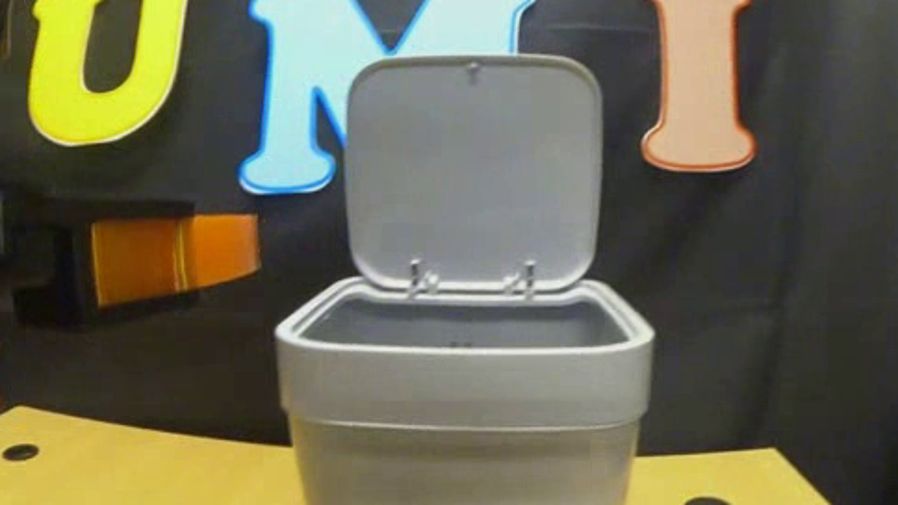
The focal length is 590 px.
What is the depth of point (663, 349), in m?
0.72
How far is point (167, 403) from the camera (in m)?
0.73
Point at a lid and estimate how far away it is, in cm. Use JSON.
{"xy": [472, 166], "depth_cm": 43.1}
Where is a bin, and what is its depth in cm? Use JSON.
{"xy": [466, 491], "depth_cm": 28.1}
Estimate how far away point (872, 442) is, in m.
0.65
